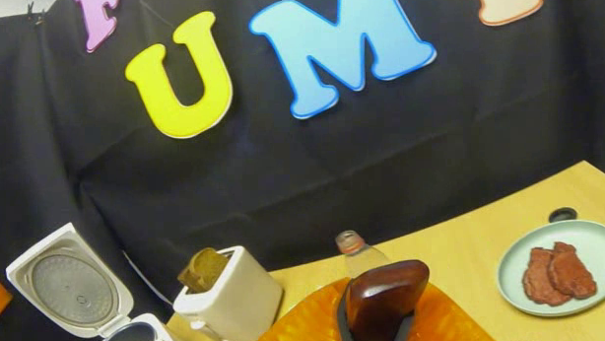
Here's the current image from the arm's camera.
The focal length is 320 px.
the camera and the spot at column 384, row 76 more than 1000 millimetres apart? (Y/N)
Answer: N
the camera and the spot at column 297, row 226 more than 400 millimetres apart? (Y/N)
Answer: Y
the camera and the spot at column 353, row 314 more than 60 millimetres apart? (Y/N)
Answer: Y
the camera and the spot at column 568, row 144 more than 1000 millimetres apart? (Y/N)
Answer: N
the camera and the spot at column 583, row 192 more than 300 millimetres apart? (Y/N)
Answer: Y
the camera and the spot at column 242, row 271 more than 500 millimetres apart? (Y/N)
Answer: Y
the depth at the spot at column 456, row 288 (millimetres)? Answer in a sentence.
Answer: The spot at column 456, row 288 appears at a camera distance of 450 millimetres.
